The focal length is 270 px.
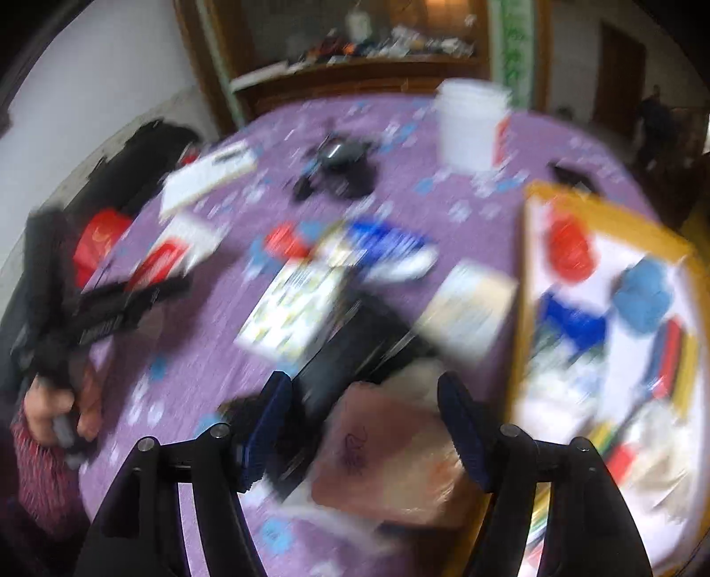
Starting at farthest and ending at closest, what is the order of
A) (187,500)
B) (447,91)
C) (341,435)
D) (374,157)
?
(374,157)
(447,91)
(187,500)
(341,435)

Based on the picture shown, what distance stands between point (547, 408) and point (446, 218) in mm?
184

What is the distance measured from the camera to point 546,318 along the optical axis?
140 mm

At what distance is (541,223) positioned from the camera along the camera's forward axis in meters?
0.199

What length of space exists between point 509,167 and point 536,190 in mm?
130

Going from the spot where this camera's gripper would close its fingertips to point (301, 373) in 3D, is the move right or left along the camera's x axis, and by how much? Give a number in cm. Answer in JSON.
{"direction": "left", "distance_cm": 3.2}

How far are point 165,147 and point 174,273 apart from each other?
133.2 centimetres

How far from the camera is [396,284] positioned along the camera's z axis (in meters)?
0.202

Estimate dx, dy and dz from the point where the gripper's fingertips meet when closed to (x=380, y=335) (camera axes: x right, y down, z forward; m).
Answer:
(0.009, -0.021, 0.017)

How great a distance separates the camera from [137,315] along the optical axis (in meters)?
0.142

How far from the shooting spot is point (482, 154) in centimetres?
25.4

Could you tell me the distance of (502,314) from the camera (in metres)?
0.157

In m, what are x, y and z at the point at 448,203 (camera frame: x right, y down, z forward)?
(0.087, -0.104, 0.253)

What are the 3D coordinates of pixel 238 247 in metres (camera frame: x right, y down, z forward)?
(-0.128, -0.060, 0.260)

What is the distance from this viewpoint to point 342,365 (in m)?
0.136

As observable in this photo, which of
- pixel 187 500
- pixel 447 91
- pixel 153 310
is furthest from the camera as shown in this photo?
pixel 447 91

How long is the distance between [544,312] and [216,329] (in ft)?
0.798

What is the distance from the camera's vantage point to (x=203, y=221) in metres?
0.309

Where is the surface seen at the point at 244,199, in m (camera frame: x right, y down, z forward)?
(-0.155, -0.141, 0.318)

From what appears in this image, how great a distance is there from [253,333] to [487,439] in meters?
0.149

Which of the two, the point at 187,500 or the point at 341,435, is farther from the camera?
the point at 187,500

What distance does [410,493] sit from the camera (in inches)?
3.49

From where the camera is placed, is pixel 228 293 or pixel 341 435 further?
pixel 228 293

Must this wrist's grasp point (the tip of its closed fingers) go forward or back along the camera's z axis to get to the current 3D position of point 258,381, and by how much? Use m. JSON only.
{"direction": "forward", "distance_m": 0.044}

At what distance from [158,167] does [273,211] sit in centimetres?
120.3

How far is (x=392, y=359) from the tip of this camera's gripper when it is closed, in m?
0.020

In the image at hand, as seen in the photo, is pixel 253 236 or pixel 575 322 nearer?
pixel 575 322
